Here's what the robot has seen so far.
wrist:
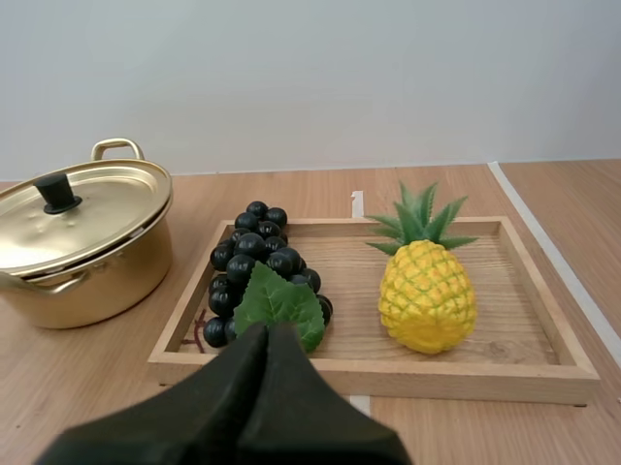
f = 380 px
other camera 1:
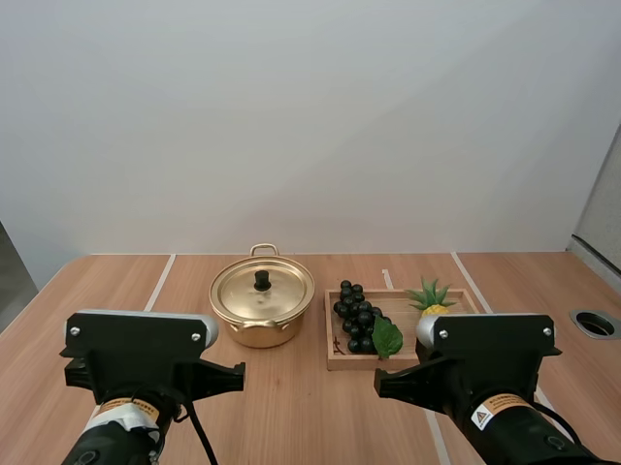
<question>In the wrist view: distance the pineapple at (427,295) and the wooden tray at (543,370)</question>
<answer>3.0 in.</answer>
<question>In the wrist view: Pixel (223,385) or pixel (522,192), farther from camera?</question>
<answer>Pixel (522,192).</answer>
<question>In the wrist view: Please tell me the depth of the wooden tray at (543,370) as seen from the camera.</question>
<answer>8.1 in.</answer>
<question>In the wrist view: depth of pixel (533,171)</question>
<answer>17.0 in.</answer>
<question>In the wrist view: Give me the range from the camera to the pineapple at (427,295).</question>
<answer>8.2 in.</answer>
